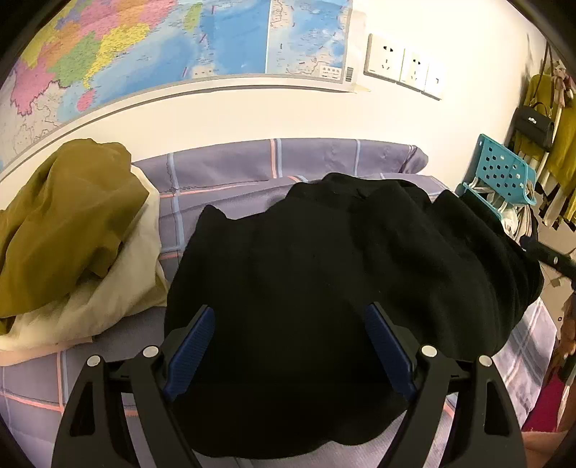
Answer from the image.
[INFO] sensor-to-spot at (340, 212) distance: 7.9 inches
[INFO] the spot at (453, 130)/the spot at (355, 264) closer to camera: The spot at (355, 264)
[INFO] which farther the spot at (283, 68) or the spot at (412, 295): The spot at (283, 68)
